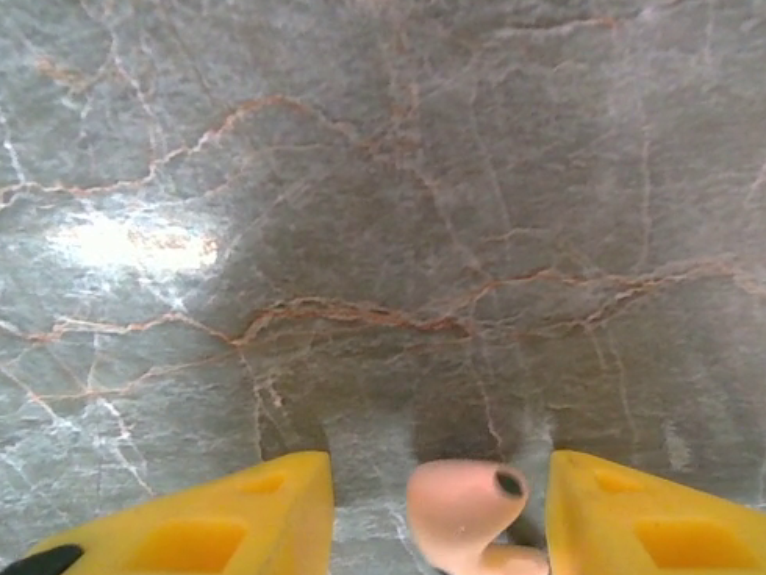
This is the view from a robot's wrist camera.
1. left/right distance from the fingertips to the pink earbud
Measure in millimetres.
Measured sideways from the fingers, the position of the pink earbud is 4 mm to the right.
